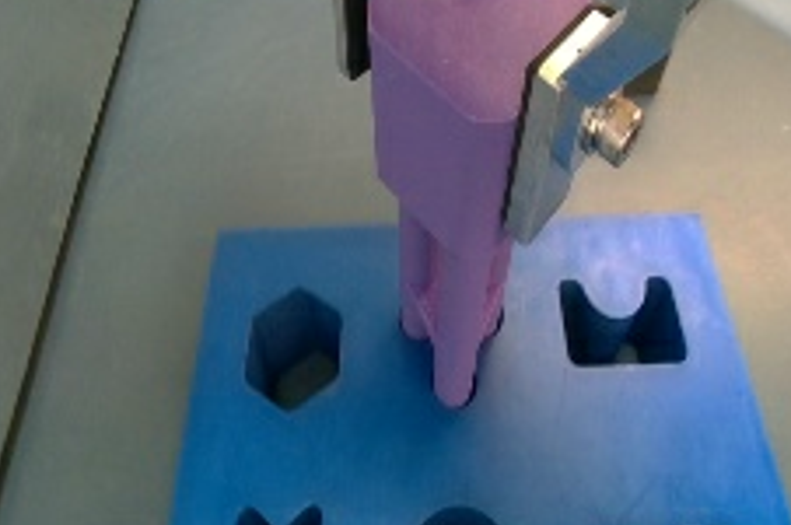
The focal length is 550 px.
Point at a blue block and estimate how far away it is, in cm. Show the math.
Position in the image: (656, 474)
Edges: (187, 446), (764, 446)
Apparent size = 764 − 187 = 577 px
Actual size ≈ 22.5 cm
Depth = focal length × actual size / apparent size = 550 × 22.5 / 577 = 21.4 cm
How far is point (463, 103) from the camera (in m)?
0.124
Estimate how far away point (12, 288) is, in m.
0.283
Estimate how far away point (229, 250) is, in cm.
25.4
